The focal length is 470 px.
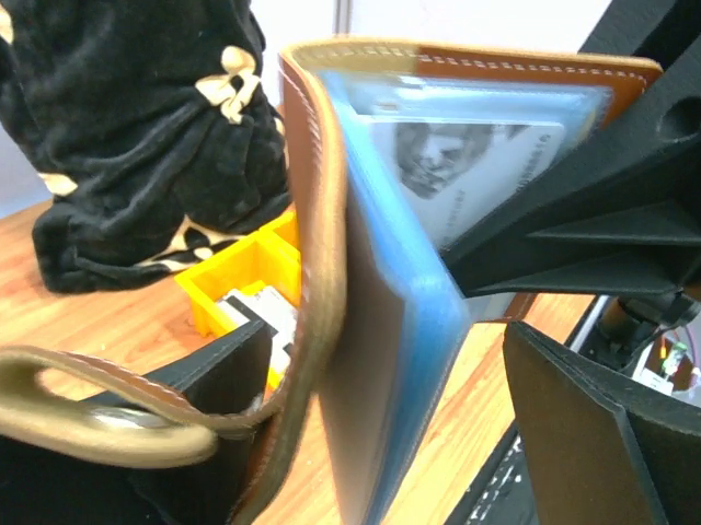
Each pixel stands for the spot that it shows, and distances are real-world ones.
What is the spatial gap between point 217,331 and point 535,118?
19.00 inches

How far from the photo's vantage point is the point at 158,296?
616mm

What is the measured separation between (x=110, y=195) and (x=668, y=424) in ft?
2.016

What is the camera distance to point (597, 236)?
11.9 centimetres

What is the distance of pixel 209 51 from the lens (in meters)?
0.553

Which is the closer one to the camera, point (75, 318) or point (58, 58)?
point (58, 58)

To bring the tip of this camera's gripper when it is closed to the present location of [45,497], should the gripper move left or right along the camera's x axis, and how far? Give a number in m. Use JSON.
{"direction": "left", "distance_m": 0.046}

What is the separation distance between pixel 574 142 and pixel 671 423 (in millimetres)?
70

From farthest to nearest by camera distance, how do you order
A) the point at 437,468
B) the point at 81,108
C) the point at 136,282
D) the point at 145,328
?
the point at 136,282, the point at 145,328, the point at 81,108, the point at 437,468

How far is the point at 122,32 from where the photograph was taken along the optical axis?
49.6 cm

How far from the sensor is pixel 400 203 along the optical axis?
0.071m

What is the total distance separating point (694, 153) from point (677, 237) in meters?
0.022

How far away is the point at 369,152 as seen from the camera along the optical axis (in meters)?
0.080

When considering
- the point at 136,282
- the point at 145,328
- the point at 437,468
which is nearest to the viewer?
the point at 437,468

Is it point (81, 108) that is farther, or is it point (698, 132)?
point (81, 108)

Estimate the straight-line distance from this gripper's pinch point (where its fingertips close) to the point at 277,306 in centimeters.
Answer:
46.7

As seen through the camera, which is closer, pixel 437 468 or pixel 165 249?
pixel 437 468

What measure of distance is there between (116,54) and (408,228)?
0.546 metres

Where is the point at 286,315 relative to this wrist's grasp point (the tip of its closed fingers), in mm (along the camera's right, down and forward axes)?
(-88, 46, 444)

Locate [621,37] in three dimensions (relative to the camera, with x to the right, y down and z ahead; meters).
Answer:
(0.065, -0.054, 0.108)

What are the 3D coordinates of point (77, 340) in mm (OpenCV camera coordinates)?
(-314, 91, 564)

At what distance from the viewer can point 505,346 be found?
138 mm

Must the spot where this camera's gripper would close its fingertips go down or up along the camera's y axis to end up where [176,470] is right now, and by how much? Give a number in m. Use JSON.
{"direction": "down", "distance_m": 0.018}

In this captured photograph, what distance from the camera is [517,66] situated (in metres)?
0.097

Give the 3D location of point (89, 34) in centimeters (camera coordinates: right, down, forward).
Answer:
(-26.1, -22.9, 49.1)

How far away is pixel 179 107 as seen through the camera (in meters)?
0.560

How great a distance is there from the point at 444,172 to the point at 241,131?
0.553 m
